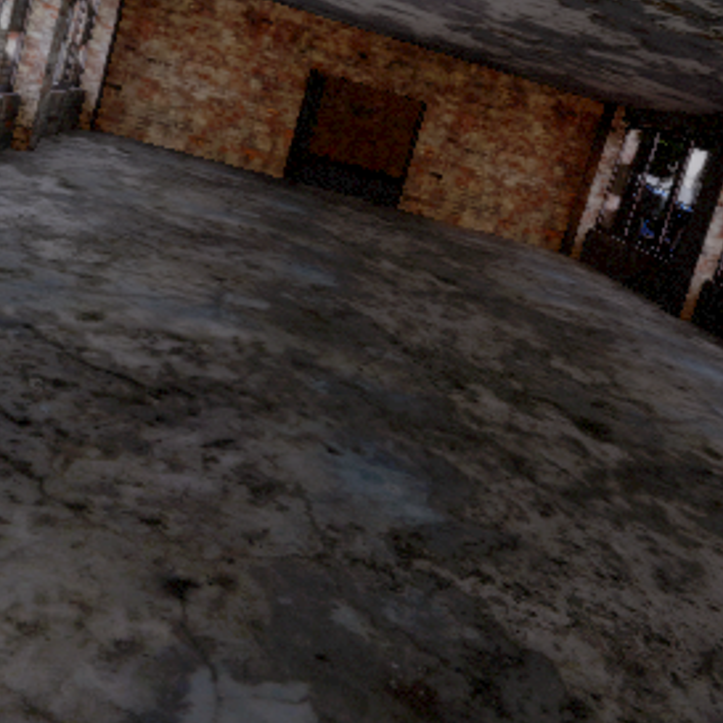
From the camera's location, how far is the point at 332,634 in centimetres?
305

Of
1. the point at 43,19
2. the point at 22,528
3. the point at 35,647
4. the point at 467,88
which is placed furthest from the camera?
the point at 467,88

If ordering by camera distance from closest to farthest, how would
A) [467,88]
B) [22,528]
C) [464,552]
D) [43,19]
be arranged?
1. [22,528]
2. [464,552]
3. [43,19]
4. [467,88]

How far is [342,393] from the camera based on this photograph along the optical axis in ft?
17.6

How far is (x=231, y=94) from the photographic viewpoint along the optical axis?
15.7m

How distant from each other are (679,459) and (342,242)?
5.94 m

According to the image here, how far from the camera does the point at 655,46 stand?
27.7ft

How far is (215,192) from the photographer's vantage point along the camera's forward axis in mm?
12088

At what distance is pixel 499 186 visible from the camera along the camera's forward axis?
1695cm

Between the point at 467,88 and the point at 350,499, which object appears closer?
the point at 350,499

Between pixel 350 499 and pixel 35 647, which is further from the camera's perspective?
pixel 350 499

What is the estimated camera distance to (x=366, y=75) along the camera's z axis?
625 inches

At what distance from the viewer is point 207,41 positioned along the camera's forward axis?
50.2 feet

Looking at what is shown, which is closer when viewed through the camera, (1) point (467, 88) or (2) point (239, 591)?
(2) point (239, 591)

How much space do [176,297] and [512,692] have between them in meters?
4.14

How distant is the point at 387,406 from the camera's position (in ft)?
17.6

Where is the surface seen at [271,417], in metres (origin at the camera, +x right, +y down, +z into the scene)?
(-0.48, 0.26, 4.69)

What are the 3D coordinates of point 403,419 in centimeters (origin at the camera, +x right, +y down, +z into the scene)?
(26, 31, 522)

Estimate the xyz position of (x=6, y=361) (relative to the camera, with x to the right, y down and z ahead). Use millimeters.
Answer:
(-1793, -36, 4417)

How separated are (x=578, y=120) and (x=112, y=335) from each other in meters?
13.8

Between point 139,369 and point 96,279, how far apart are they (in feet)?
5.63

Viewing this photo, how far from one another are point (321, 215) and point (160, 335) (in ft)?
25.0

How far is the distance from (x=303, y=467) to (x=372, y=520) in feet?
1.61
